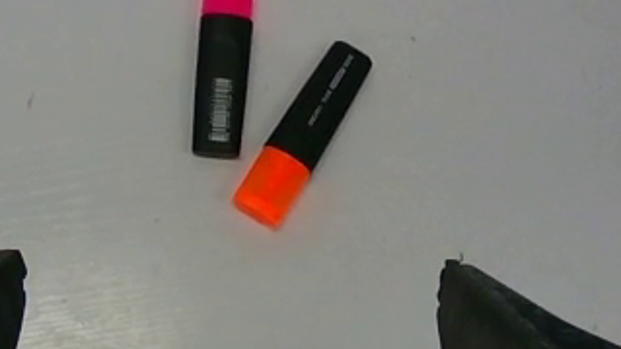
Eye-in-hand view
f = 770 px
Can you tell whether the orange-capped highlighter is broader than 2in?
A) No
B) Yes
A)
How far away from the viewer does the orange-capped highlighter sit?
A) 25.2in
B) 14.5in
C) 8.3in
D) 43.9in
B)
